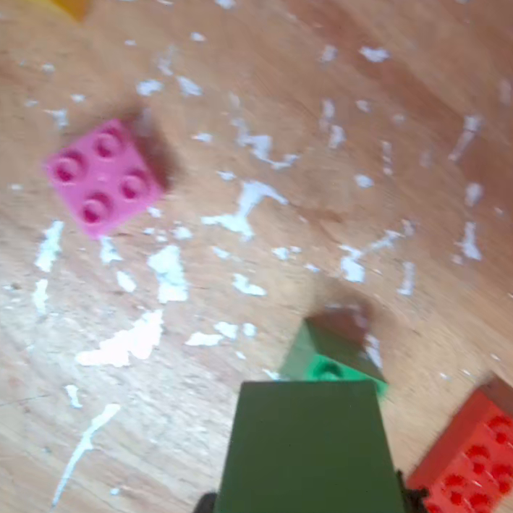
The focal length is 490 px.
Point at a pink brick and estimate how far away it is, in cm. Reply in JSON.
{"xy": [105, 184], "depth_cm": 17.8}
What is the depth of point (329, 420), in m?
0.10
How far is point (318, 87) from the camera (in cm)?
20.2
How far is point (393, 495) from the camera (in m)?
0.08
